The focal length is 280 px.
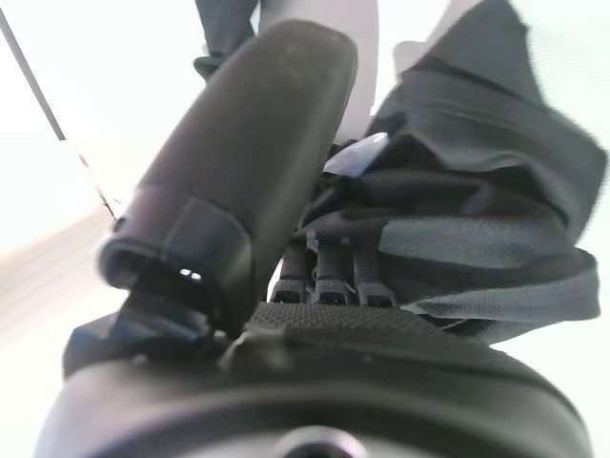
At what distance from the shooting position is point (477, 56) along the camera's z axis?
0.145 metres

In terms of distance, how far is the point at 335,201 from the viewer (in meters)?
0.190

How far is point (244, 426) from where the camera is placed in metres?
0.041

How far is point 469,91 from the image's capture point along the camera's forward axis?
0.484 feet

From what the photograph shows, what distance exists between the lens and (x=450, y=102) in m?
0.151

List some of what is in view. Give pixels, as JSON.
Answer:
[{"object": "bunched black cloth", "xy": [477, 190]}]
